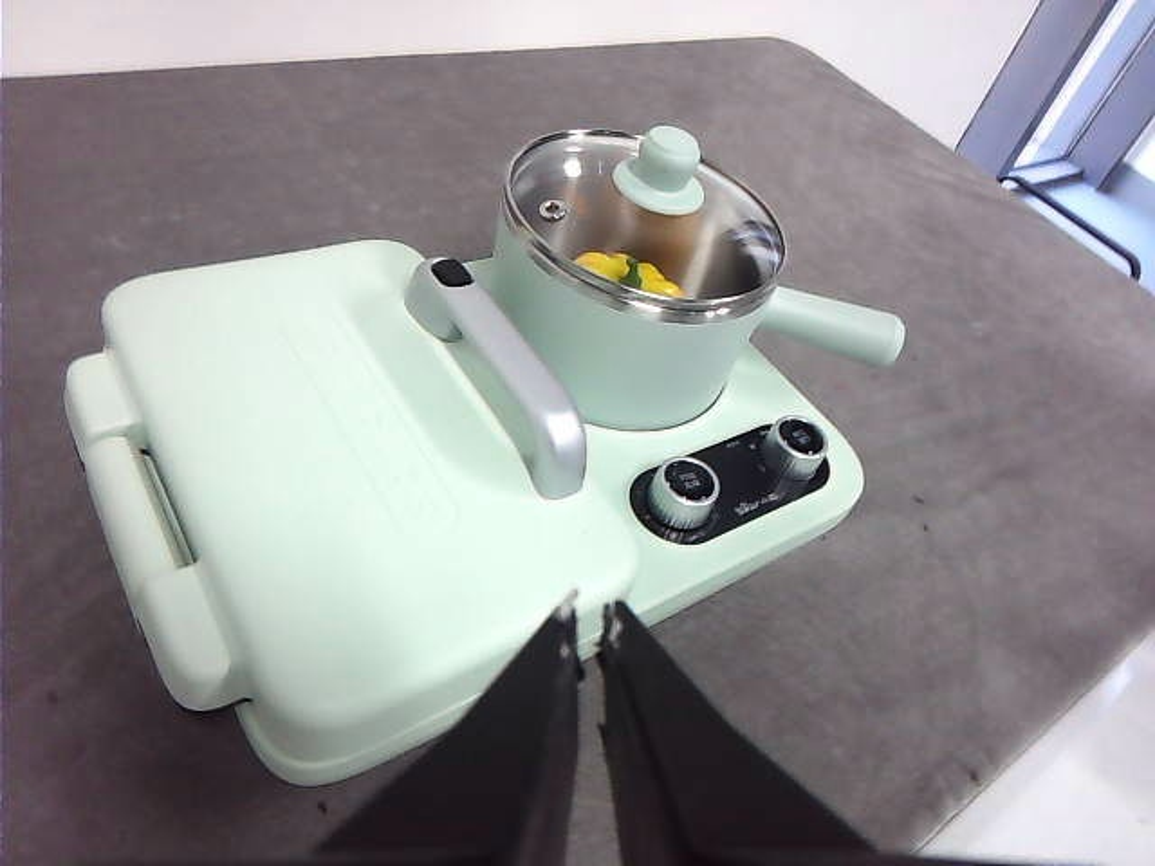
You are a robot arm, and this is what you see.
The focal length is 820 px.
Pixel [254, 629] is 86 mm above the table.
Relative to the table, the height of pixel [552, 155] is 146 mm.
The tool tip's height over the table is 266 mm.
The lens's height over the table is 373 mm.
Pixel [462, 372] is 91 mm above the table.
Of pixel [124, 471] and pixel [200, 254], pixel [124, 471] is higher.
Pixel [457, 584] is 89 mm above the table.
